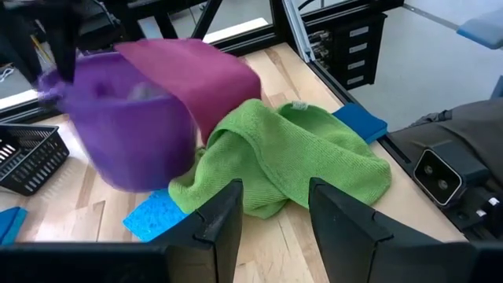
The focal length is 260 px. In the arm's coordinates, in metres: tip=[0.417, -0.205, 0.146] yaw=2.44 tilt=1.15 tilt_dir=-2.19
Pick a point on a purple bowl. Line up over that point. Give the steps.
Purple bowl: pixel (126, 134)
Going straight down, the gripper lands: below the image
Offset right in the image ≈ -0.147 m
Offset up in the image ≈ 0.119 m
Image right, in the arm's axes = (cos(yaw), sin(yaw)) = (cos(2.44), sin(2.44)) = (-0.764, 0.645)
Image up, in the arm's axes = (-sin(yaw), cos(yaw)) = (-0.645, -0.764)
Move = offset right × image right + offset up × image up = -0.147 × (-0.764, 0.645) + 0.119 × (-0.645, -0.764) = (0.036, -0.186) m
New position = tip + move = (0.417, -0.205) + (0.036, -0.186) = (0.453, -0.391) m
Length of the move = √(0.036² + (-0.186)²) = 0.189 m
Lined up already (within 0.02 m)? 0.189 ≥ 0.02, so no
